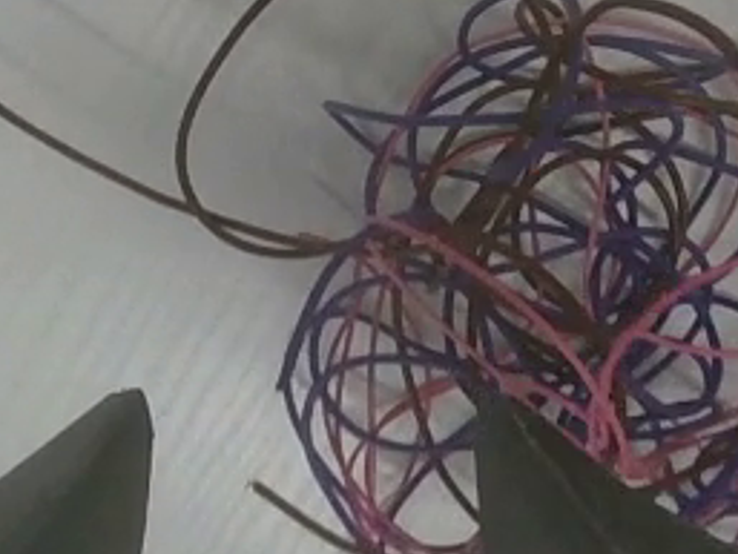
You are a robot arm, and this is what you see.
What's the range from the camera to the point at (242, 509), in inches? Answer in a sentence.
I'd say 10.0 inches.

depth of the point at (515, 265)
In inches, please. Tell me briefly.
Approximately 9.0 inches.

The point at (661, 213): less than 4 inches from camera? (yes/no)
no

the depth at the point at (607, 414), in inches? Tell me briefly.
Looks like 8.8 inches.

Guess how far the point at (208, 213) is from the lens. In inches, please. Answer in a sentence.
It's 9.3 inches away.

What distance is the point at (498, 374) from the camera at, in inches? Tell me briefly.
Roughly 9.2 inches.

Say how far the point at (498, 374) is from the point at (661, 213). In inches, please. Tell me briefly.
Around 1.9 inches.

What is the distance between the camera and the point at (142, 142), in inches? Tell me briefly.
Somewhere near 9.2 inches.

